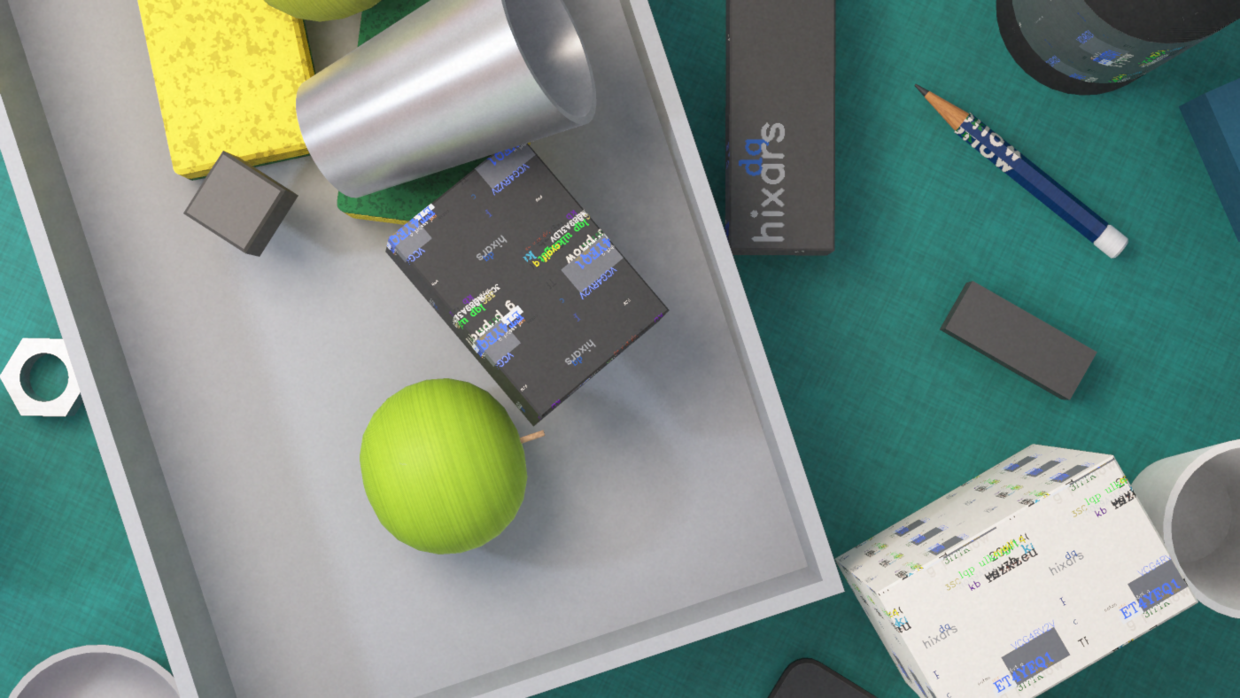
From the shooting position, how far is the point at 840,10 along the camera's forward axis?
3.243 ft

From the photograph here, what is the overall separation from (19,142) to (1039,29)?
0.406 m

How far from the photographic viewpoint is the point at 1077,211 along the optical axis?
3.205 ft

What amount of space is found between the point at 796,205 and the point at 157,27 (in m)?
0.273

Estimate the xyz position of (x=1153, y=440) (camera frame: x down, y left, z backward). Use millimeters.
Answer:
(39, -227, -986)

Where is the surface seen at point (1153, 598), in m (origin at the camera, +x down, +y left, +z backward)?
(0.089, -0.189, -0.823)

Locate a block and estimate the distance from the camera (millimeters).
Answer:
[240,204], 925 millimeters

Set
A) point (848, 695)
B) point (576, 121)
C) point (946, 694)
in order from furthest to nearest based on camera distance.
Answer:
point (848, 695)
point (576, 121)
point (946, 694)

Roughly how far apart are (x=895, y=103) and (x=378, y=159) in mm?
232

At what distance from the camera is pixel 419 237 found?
906mm

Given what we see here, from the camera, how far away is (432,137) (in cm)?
88.3

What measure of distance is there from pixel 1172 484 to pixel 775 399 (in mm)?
155

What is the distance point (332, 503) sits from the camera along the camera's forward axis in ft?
3.221

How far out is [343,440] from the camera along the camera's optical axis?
98.2cm

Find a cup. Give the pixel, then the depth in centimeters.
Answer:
[1199,519], 98.1 centimeters

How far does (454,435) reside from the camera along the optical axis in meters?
0.914

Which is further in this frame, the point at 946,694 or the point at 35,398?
the point at 35,398

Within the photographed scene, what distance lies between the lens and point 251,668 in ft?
3.217

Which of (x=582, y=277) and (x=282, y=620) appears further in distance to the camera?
(x=282, y=620)
